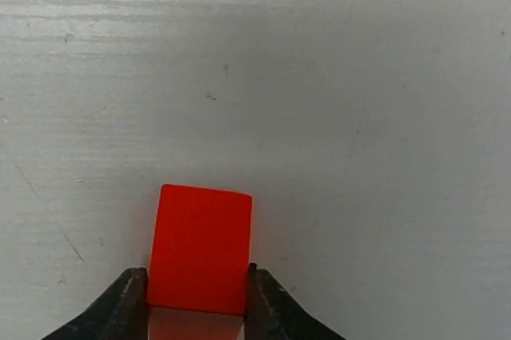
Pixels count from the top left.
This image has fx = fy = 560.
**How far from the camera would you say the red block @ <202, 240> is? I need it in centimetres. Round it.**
14

